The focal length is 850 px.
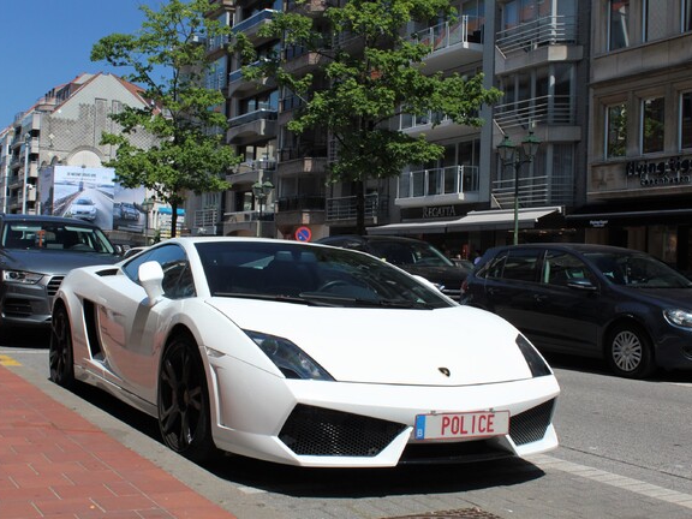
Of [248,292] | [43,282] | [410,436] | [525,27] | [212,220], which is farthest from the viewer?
[212,220]

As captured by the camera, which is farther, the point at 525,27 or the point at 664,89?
the point at 525,27

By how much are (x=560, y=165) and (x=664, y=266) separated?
66.4 ft

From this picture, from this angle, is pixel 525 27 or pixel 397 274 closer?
pixel 397 274

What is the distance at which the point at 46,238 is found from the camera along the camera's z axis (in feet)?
38.2

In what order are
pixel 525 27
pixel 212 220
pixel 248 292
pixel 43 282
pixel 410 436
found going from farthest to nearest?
pixel 212 220, pixel 525 27, pixel 43 282, pixel 248 292, pixel 410 436

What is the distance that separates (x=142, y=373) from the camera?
5447 mm

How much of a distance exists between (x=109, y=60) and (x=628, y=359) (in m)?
31.0

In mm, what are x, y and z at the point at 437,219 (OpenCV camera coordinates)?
(3880, -1699, 36046)

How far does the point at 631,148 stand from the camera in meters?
27.5

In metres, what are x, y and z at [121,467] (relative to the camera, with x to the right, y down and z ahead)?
(-1.17, 1.09, 4.47)

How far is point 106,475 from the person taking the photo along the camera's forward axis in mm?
4329

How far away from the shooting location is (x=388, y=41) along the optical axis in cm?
3827

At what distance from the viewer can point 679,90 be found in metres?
25.8

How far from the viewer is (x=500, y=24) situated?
33.9 m

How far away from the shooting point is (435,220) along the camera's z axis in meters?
36.1

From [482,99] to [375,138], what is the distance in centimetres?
381

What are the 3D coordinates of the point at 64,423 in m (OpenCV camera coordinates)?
(-1.84, 1.07, 5.57)

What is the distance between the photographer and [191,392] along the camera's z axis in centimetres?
469

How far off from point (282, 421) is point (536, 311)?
288 inches

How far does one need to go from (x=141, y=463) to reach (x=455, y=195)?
3048cm

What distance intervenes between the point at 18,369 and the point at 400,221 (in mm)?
31626

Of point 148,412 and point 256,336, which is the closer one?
point 256,336
